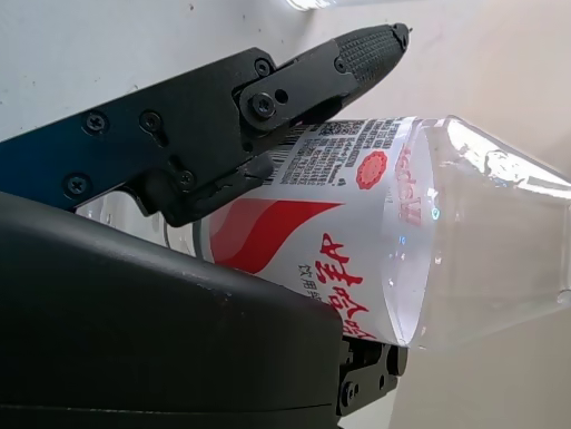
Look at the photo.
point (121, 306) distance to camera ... 5.8 cm.
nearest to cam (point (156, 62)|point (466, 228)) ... Point (466, 228).
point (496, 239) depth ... 8.8 cm.
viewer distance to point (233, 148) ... 8.6 cm.
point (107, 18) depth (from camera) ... 16.3 cm.
